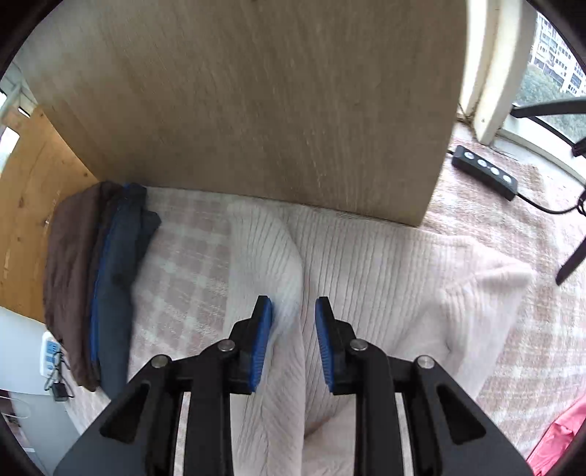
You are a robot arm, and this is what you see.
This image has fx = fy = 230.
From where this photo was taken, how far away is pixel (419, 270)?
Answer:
135 mm
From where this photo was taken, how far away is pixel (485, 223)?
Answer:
127 mm
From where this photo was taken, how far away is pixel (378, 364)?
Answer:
66 mm
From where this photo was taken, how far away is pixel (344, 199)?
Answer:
153 mm
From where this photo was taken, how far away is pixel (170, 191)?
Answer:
234 mm
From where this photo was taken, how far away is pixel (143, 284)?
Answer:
207 mm
